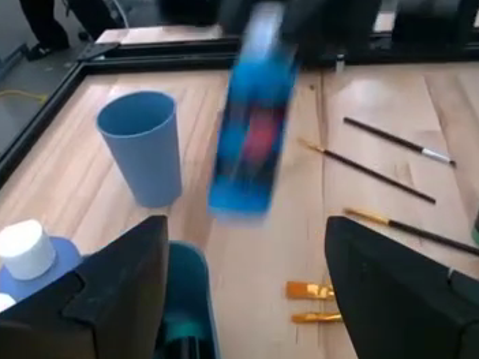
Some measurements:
(1) A robot computes the horizontal offset from the blue paint bottle at pixel x=265, y=68 to the blue cup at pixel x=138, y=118 in image pixels, with x increasing rightward. Is that offset negative or positive?
[A] positive
[B] negative
Solution: [B]
(2) Which way, right or left in the camera view, would the blue cup need to slide to close the horizontal gap with the white cap at pixel x=25, y=253?
[A] left
[B] right
Solution: [A]
(3) Which direction, right or left as seen by the camera, moves the white cap at pixel x=25, y=253 horizontally farther from the blue paint bottle at pixel x=265, y=68?
[A] right
[B] left
Solution: [B]
(4) If objects in the photo were listed from top to bottom, which of the blue paint bottle at pixel x=265, y=68 or the white cap at pixel x=25, y=253 would come later?
[A] the white cap
[B] the blue paint bottle
Solution: [A]
